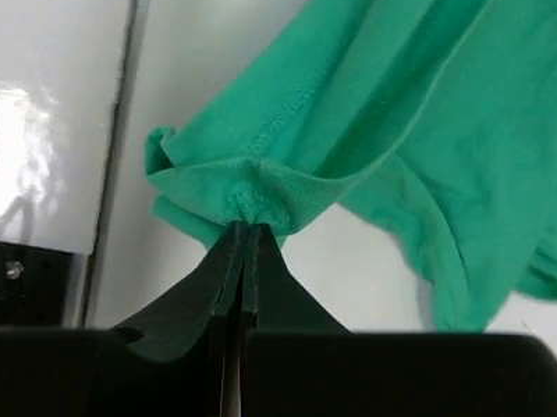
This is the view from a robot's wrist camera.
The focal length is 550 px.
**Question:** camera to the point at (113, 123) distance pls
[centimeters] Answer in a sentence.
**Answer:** The depth of the point at (113, 123) is 36.2 centimeters.

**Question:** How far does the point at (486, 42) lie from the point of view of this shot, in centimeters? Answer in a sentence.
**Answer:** From the viewpoint of this photo, the point at (486, 42) is 33.3 centimeters away.

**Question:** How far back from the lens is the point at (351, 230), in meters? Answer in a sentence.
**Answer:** The camera is separated from the point at (351, 230) by 0.409 meters.

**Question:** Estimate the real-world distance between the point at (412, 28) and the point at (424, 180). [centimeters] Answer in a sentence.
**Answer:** Measured in 3D, the distance from the point at (412, 28) to the point at (424, 180) is 12.8 centimeters.

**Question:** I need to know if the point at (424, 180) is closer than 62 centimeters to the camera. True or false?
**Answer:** true

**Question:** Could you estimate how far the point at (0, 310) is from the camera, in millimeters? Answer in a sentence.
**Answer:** The distance from the camera to the point at (0, 310) is 384 millimeters.

